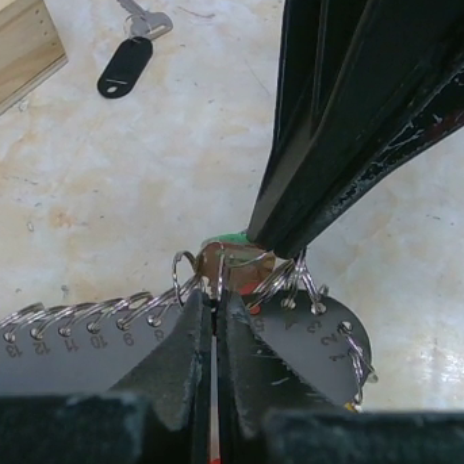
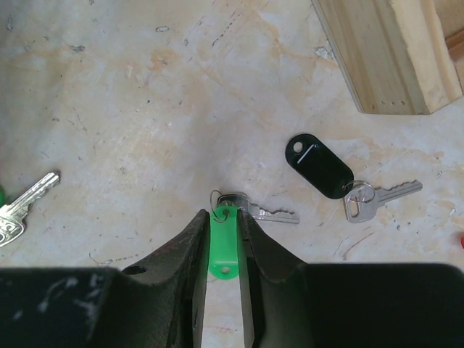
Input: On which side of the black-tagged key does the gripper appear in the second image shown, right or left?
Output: Left.
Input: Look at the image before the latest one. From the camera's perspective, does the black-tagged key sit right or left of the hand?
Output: Left.
